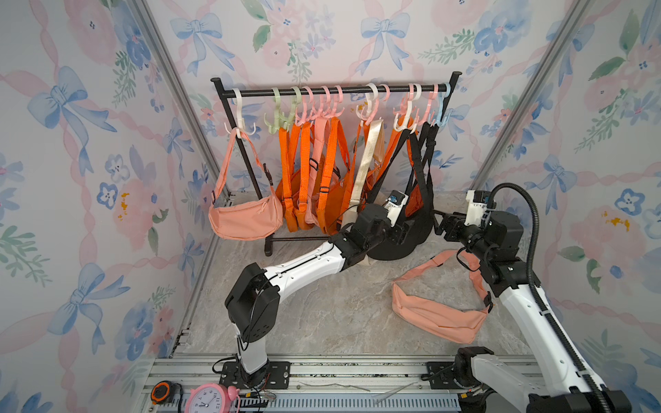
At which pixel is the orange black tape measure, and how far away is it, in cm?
(168, 391), 70.5 cm
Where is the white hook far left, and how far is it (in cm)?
(241, 128), 73.2 cm
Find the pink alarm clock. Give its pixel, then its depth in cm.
(212, 395), 70.4 cm
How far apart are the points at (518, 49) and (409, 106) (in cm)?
43.1
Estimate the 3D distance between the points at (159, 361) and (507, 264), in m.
0.998
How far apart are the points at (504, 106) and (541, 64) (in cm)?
15.4
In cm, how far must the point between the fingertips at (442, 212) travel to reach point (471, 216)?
10.6
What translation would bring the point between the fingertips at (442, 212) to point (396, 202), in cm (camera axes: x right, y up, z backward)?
-15.6, 2.3, 9.1
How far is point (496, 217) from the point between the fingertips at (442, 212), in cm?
19.7
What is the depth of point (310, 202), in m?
0.901
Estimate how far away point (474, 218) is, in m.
0.650
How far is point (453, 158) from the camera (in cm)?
112.5
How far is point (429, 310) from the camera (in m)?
0.841
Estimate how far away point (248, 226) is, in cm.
94.4
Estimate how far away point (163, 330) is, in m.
0.818
